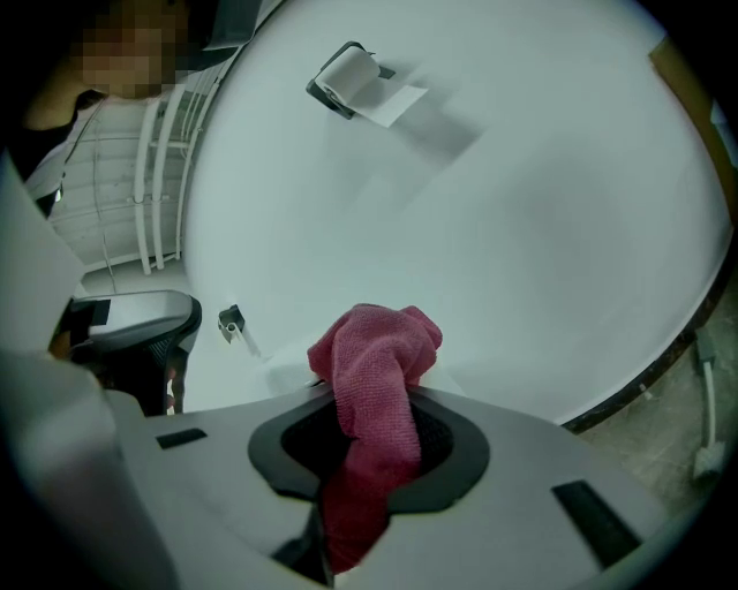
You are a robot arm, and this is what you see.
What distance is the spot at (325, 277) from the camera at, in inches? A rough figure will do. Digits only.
18
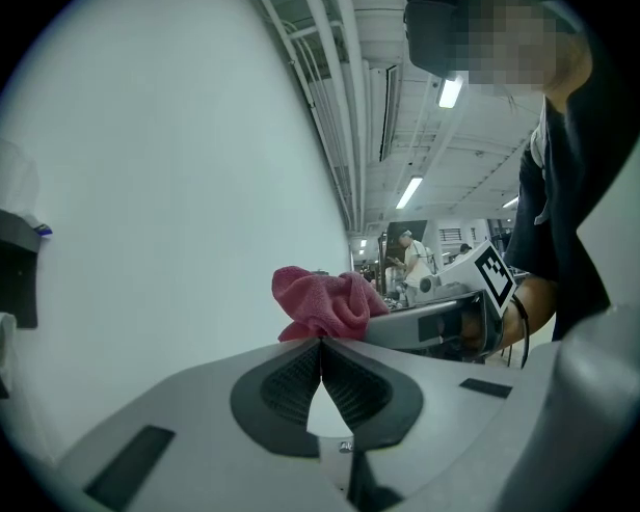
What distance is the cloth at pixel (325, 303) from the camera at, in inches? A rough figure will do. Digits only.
4
